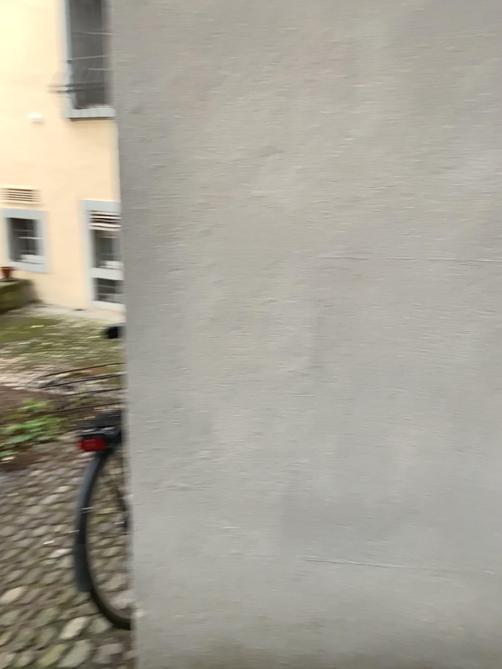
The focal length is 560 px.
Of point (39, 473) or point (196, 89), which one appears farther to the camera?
point (39, 473)

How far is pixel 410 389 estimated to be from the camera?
139 centimetres

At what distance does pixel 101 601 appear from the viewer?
6.54 ft

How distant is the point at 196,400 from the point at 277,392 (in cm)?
22

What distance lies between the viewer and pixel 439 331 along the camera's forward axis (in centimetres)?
135

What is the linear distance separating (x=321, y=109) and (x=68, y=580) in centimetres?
202

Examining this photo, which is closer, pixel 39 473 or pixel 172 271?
pixel 172 271

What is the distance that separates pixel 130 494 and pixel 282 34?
4.30 ft

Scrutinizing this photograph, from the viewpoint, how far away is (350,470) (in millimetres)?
1471

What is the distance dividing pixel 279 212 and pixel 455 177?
15.7 inches

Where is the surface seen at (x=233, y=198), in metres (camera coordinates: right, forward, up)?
(-0.04, 1.32, 0.30)

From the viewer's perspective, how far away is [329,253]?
1328 millimetres

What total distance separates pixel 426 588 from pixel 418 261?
0.91 m

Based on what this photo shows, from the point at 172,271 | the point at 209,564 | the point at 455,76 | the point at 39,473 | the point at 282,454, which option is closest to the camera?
the point at 455,76

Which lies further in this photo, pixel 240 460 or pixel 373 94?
pixel 240 460

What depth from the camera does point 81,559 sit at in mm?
2141

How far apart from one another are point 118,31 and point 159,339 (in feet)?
2.44

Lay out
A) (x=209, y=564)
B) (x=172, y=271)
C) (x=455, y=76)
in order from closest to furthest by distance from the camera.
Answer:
(x=455, y=76), (x=172, y=271), (x=209, y=564)

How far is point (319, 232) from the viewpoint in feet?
4.32

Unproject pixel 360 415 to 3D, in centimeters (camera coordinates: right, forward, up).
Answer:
(28, 143, -23)

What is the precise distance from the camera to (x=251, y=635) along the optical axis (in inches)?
65.1

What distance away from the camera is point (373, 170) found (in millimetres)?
1264

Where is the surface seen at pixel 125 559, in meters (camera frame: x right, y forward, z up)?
(-0.52, 2.35, -0.98)
